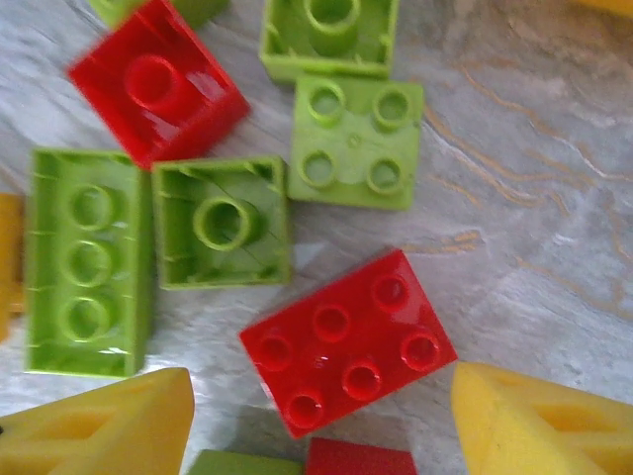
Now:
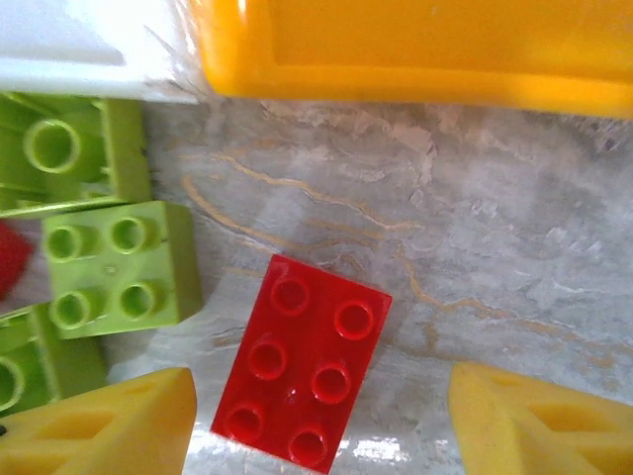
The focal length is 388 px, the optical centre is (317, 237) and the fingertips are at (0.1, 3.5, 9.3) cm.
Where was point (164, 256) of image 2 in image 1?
[413, 140]
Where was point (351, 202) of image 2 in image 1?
[574, 142]
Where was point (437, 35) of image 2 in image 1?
out of view
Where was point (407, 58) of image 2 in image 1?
out of view
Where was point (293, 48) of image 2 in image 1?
out of view
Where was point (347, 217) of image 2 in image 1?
[566, 156]
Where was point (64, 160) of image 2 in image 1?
[340, 20]
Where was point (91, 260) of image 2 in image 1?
[341, 126]
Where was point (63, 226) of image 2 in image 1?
[330, 84]
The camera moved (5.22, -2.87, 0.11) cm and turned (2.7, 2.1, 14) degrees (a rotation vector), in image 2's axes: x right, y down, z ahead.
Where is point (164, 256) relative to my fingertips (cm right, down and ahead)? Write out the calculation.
Same point in image 1: (413, 140)
Lens distortion: small
Corrected for the turn = (413, 140) rotated by (-2.7, -2.1, -14) degrees = (374, 142)
Shift in x = 374 - 164 = 210 px
Pixels from centre = 374 - 317 = 57 px
Depth = (focal length * move right - pixels from centre * move ahead) / shift = (388 * 5.22 - 57 * 0.11) / 210 = (2025.36 - 6.27) / 210 = 2019.09 / 210 = 9.6 cm
Right of the camera = (x - centre x) * depth / focal length = (164 - 317) * 9.6 / 388 = -3.8 cm
Down from the camera = (y - centre y) * depth / focal length = (256 - 237) * 9.6 / 388 = 0.5 cm
Offset = (right, down, depth) - fingertips = (-3.8, 0.5, 9.6) - (0.1, 3.5, 9.3) = (-3.9, -3.0, 0.3) cm
Would closing now pinch that exact spot? no
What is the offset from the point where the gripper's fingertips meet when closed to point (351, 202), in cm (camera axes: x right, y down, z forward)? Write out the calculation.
Same point in image 1: (574, 142)
Lens distortion: small
Corrected for the turn = (574, 142) rotated by (-2.7, -2.1, -14) degrees = (524, 108)
Shift in x = 524 - 351 = 173 px
Pixels from centre = 524 - 317 = 207 px
Depth = (focal length * move right - pixels from centre * move ahead) / shift = (388 * 5.22 - 207 * 0.11) / 173 = (2025.36 - 22.77) / 173 = 2002.59 / 173 = 11.6 cm
Right of the camera = (x - centre x) * depth / focal length = (351 - 317) * 11.6 / 388 = 1.0 cm
Down from the camera = (y - centre y) * depth / focal length = (202 - 237) * 11.6 / 388 = -1.0 cm
Offset = (right, down, depth) - fingertips = (1.0, -1.0, 11.6) - (0.1, 3.5, 9.3) = (0.9, -4.5, 2.3) cm
Would closing now pinch that exact spot? no
